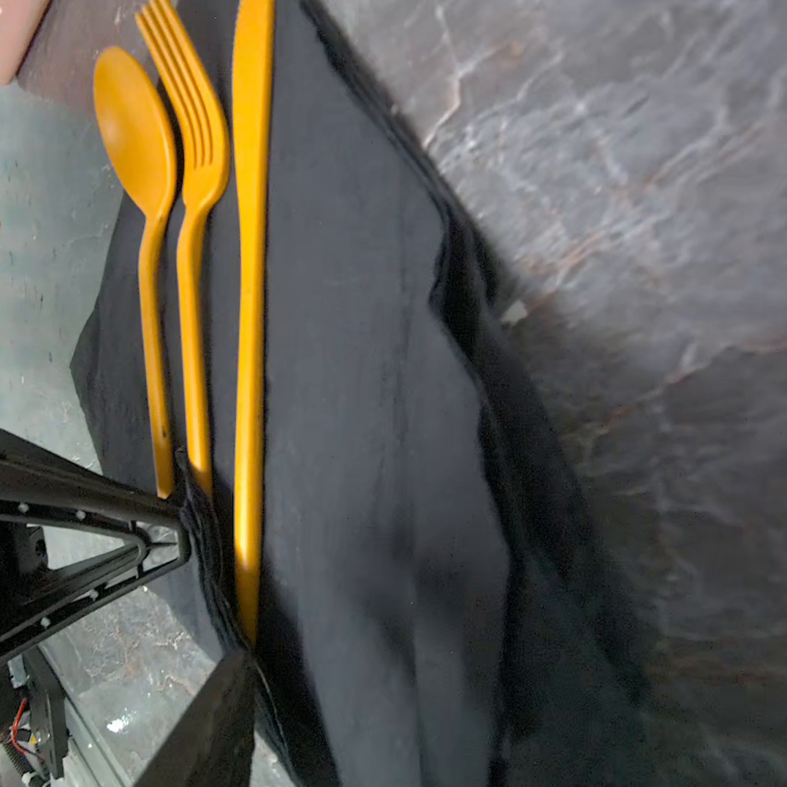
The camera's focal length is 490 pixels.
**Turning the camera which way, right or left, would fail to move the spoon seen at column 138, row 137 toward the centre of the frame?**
Right.

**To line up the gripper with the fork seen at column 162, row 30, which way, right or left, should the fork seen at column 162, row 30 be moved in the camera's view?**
Right.

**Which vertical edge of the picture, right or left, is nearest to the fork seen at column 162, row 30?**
Left.

